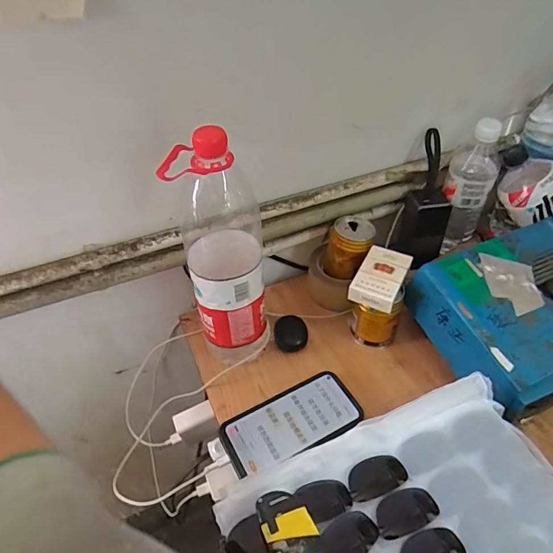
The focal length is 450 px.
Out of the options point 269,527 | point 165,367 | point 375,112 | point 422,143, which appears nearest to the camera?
point 269,527

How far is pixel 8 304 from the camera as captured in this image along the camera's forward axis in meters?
0.53

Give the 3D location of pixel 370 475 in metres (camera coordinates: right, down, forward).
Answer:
(0.091, 0.192, 0.430)

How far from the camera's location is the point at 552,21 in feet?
2.04

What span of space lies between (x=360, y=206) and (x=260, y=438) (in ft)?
1.21

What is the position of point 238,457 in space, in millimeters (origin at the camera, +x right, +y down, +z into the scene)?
(-44, 209, 517)

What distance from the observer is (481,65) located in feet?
2.08

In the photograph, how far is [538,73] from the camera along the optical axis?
0.69m

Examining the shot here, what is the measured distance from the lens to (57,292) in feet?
1.80

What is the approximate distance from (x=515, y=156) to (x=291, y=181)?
0.32 m

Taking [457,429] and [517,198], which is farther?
[517,198]

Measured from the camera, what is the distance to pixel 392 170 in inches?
27.00

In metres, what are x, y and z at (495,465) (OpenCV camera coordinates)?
(0.203, 0.174, 0.412)

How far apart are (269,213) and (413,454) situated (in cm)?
35.6

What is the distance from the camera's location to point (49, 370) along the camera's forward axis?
66.2cm

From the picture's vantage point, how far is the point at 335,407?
552 mm

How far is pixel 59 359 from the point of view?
655mm

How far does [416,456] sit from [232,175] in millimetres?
450

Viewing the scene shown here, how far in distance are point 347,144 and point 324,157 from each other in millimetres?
38

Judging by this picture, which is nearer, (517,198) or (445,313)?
(445,313)

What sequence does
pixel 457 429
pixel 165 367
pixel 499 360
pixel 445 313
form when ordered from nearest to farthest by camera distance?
pixel 457 429, pixel 499 360, pixel 445 313, pixel 165 367

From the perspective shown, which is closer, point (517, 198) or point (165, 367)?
point (517, 198)

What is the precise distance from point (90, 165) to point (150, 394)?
0.42 meters
